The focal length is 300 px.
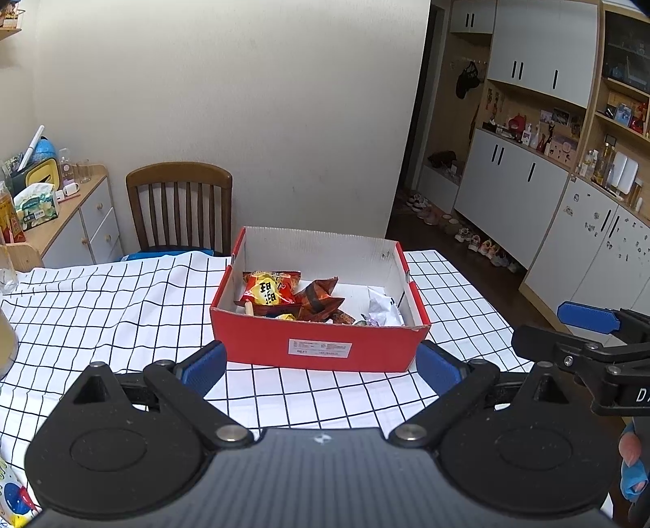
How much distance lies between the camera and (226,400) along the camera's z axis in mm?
363

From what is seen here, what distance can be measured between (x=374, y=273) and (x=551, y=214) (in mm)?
1836

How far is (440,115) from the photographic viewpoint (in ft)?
8.61

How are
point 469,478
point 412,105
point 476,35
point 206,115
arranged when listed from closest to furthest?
point 469,478 < point 206,115 < point 412,105 < point 476,35

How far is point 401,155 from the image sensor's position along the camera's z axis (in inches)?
51.24

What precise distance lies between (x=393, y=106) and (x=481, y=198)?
151.6 cm

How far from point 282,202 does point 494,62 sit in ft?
7.02

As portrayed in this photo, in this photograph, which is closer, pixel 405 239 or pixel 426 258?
pixel 426 258

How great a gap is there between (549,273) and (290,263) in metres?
1.98

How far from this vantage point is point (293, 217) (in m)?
1.35

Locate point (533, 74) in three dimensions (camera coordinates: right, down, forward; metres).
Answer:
(1.526, -1.414, 1.428)

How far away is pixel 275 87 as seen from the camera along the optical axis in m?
0.98

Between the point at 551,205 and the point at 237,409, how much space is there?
217.8 cm

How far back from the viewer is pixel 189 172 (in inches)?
40.25

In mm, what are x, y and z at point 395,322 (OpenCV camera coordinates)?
(112, 79, 447)

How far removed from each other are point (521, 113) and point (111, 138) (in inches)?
112.21

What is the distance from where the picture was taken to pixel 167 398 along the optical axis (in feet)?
0.23

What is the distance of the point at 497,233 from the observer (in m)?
2.15

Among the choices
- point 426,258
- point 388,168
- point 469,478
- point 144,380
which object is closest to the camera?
point 469,478

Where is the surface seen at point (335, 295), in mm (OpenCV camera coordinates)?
(26, 46, 559)

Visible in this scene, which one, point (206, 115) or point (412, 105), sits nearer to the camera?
point (206, 115)

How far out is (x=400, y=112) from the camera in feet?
3.83

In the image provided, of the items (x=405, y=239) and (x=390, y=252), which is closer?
(x=390, y=252)
